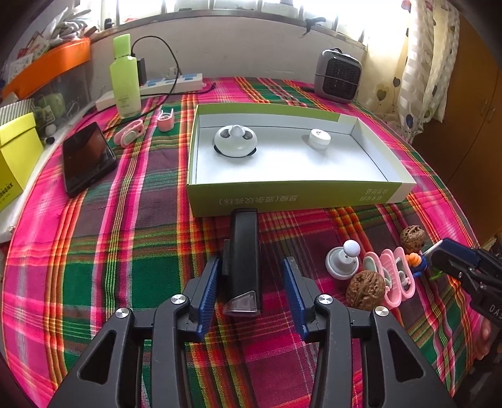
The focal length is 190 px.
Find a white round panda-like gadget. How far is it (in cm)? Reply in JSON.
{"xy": [234, 141], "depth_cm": 18.9}
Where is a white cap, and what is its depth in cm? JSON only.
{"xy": [318, 139], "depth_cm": 21.2}
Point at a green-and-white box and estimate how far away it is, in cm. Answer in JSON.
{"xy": [291, 201], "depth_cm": 15.0}
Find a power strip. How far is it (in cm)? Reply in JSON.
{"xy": [163, 87], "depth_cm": 30.7}
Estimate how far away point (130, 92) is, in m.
0.225
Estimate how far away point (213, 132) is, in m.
0.223
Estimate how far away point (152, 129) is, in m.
0.226
